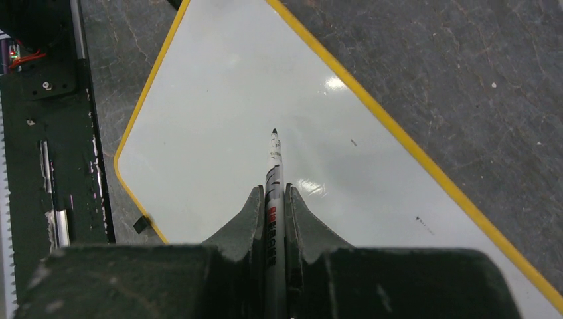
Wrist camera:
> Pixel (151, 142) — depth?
Approx. 29.5cm.
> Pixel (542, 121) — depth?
Approx. 39.5cm.
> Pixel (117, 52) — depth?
Approx. 40.9cm.
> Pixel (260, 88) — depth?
Approx. 21.4cm.
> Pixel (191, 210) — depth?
Approx. 29.3cm.
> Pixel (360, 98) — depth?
Approx. 18.0cm.
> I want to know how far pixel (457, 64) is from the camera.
Approx. 41.1cm.
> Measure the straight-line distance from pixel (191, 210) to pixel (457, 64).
Approx. 41.2cm.
